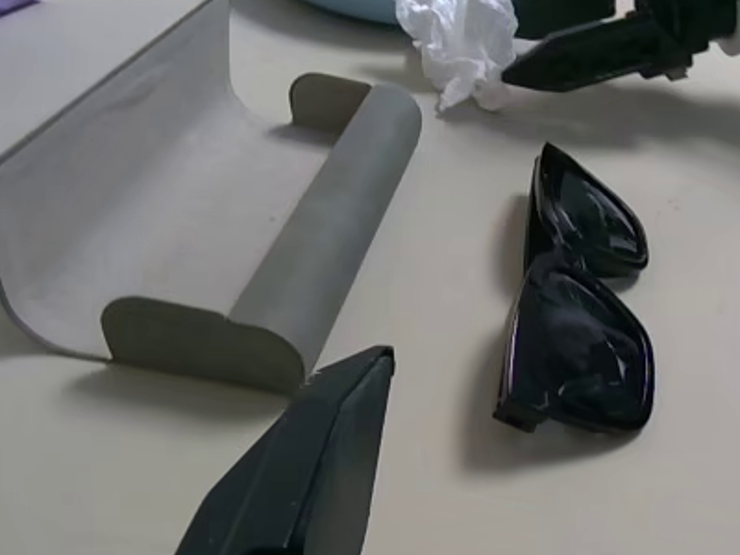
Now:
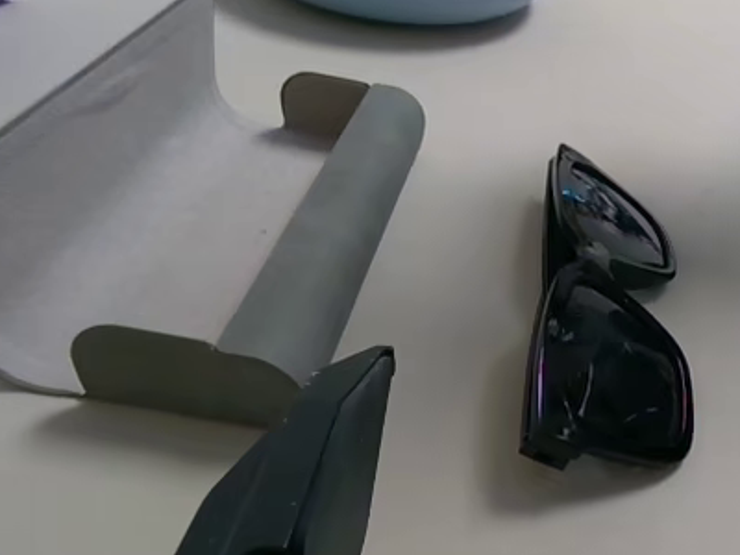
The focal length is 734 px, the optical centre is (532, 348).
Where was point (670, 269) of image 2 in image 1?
[642, 259]
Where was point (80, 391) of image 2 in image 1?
[108, 356]
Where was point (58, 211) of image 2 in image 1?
[89, 197]
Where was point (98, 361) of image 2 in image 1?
[125, 330]
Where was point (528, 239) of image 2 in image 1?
[513, 230]
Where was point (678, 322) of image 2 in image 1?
[644, 308]
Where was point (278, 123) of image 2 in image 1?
[286, 120]
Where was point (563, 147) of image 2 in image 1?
[548, 146]
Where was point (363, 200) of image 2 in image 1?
[362, 192]
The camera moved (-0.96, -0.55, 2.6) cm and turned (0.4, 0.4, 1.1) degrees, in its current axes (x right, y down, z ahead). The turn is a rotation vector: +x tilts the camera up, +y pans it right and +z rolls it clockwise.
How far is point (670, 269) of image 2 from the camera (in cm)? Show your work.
Same point in image 1: (642, 259)
Lens distortion: small
With the camera's turn undone = (642, 259) rotated by (-0.4, -0.4, -1.1) degrees = (635, 262)
Parallax in x = 635 - 670 = -35 px
Pixels from centre = 635 - 532 = 103 px
Depth = (focal length * move right - pixels from centre * move ahead) / parallax = (734 * (-0.96) - 103 * 2.6) / (-35) = (-704.64 - 267.8) / (-35) = -972.44 / (-35) = 27.8 cm
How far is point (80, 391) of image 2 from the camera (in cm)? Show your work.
Same point in image 1: (108, 356)
Lens distortion: small
With the camera's turn undone = (108, 356) rotated by (-0.4, -0.4, -1.1) degrees = (101, 369)
Parallax in y = 369 - 391 = -22 px
Pixels from centre = 369 - 348 = 21 px
Depth = (focal length * move down - pixels from centre * move ahead) / parallax = (734 * (-0.55) - 21 * 2.6) / (-22) = (-403.7 - 54.6) / (-22) = -458.3 / (-22) = 20.8 cm
